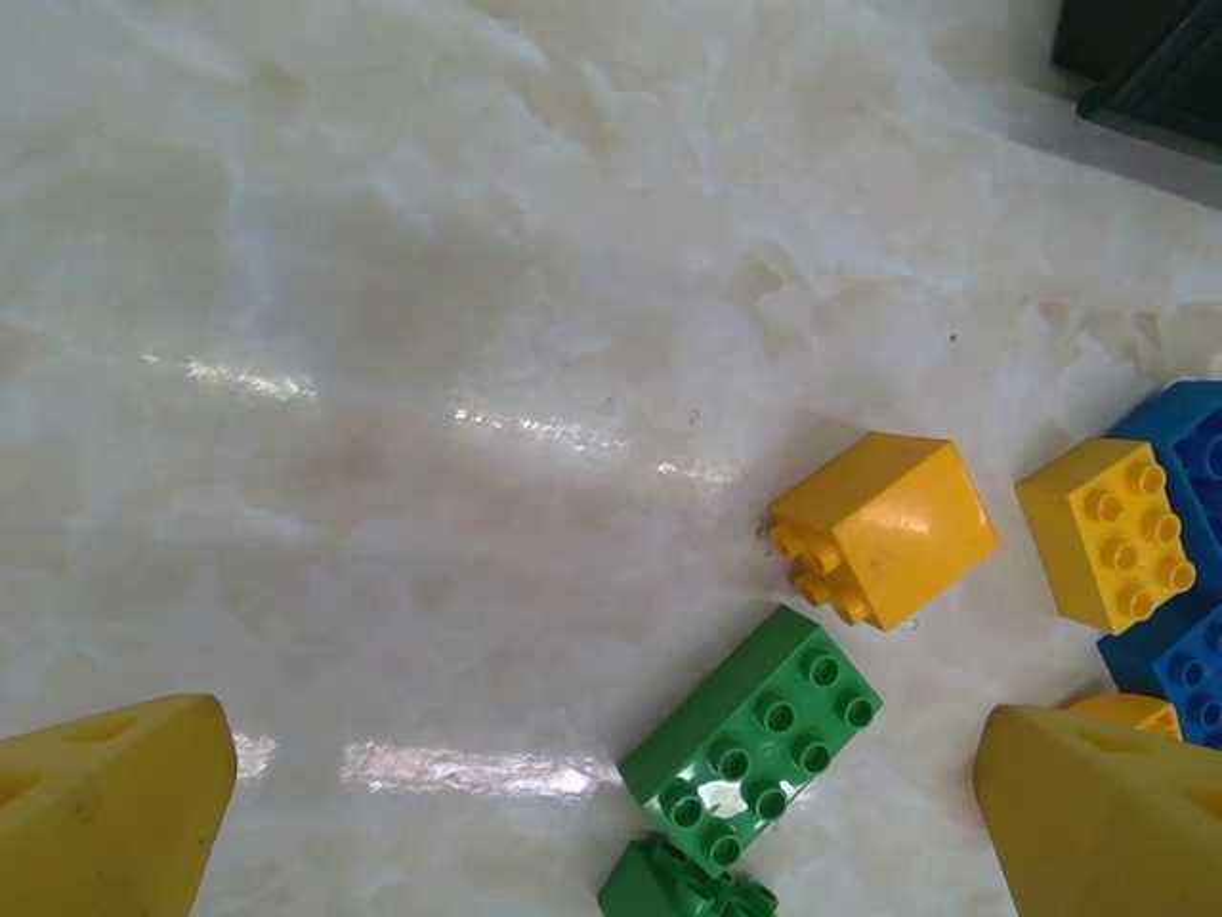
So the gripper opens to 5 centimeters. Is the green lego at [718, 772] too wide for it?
No.

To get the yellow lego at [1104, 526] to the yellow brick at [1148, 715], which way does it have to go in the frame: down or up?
Down.

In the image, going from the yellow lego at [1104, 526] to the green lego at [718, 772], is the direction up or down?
Down.

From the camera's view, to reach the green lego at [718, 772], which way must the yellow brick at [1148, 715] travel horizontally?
Left.

